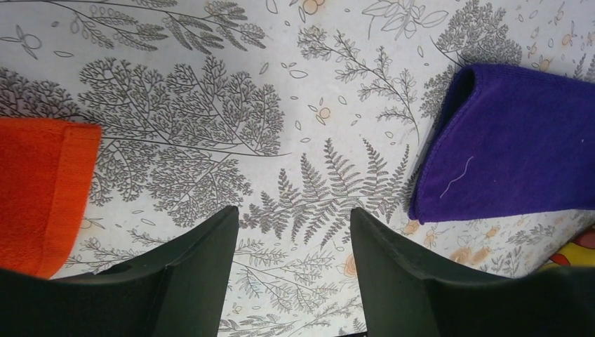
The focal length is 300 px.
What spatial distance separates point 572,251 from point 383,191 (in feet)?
1.335

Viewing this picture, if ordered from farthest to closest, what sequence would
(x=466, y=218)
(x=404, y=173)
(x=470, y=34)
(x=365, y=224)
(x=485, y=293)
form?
1. (x=466, y=218)
2. (x=404, y=173)
3. (x=470, y=34)
4. (x=365, y=224)
5. (x=485, y=293)

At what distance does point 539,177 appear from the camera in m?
0.320

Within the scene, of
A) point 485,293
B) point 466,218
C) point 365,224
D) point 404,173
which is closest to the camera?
point 485,293

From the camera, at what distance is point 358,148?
0.219 m

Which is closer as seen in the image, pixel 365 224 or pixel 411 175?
pixel 365 224

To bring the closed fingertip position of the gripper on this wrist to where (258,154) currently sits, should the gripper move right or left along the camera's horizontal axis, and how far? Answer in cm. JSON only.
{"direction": "left", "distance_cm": 2.3}

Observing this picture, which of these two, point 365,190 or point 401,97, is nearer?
point 401,97

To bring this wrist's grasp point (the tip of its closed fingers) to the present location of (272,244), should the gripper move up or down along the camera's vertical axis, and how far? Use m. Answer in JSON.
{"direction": "down", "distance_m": 0.037}

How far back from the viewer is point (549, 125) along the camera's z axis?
0.919 feet

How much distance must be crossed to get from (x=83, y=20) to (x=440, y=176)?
25.8cm

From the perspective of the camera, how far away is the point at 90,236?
0.176 metres

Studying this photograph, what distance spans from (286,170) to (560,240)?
0.475 meters

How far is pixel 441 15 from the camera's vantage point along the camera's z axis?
191 millimetres

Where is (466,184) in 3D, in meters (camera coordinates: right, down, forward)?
(0.154, 0.013, 0.277)

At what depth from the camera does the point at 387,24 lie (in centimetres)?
18.1

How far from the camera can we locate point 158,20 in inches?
5.44

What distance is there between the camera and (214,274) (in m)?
0.108

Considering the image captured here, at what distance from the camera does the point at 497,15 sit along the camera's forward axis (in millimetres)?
208

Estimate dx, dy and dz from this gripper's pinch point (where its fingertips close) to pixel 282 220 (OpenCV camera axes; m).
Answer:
(-0.010, 0.017, 0.076)

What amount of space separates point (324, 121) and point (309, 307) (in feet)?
0.627

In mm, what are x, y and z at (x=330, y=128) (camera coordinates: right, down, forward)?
(21, -29, 201)

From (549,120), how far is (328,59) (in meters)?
0.238

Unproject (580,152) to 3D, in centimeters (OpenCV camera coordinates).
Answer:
(30.8, -2.0, 32.7)

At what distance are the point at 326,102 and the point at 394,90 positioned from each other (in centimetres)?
5.2

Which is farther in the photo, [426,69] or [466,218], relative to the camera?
[466,218]

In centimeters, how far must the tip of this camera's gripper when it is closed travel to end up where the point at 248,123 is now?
6.3
